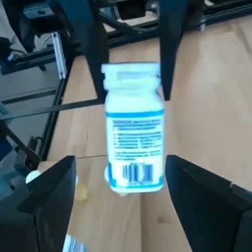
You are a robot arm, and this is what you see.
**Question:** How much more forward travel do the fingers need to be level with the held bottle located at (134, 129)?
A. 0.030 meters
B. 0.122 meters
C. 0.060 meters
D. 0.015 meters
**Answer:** A. 0.030 meters

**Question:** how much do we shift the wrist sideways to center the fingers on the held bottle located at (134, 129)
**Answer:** right: 0.008 meters

